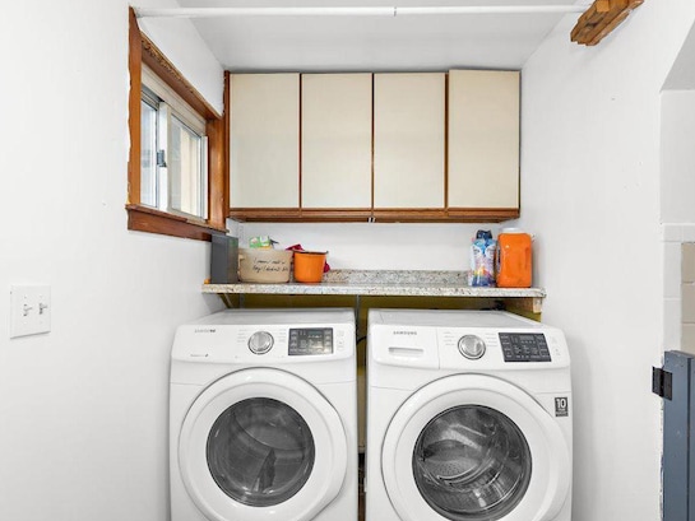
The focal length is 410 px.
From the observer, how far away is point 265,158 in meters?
2.34

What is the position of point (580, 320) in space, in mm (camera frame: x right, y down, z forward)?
(952, 246, 1671)

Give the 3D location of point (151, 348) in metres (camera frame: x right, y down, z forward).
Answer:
(-0.72, 0.32, 1.50)

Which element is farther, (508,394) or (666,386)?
(508,394)

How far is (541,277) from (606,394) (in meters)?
0.71

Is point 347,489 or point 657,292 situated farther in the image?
point 347,489

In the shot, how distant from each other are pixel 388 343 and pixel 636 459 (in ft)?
2.87

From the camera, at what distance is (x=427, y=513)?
1447mm

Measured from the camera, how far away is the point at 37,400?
3.18ft

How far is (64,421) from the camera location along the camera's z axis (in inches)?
41.6

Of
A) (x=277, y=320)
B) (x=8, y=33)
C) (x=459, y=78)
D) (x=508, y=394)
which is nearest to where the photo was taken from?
(x=8, y=33)

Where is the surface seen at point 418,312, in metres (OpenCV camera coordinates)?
(0.35, 0.26, 2.02)

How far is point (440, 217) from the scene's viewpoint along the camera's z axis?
2.36 m

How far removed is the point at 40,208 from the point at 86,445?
2.17 ft

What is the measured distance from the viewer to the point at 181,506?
1.53m

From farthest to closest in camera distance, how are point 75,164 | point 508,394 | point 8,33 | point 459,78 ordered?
point 459,78 → point 508,394 → point 75,164 → point 8,33

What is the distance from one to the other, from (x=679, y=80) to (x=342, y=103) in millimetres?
1543

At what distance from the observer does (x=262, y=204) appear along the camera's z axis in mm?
2329

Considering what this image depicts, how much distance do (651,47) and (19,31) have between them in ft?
5.51

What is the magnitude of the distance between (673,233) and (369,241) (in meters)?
1.62

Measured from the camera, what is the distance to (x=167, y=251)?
1644 millimetres

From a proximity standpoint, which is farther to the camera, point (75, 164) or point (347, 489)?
point (347, 489)

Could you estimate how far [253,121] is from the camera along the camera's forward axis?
234cm
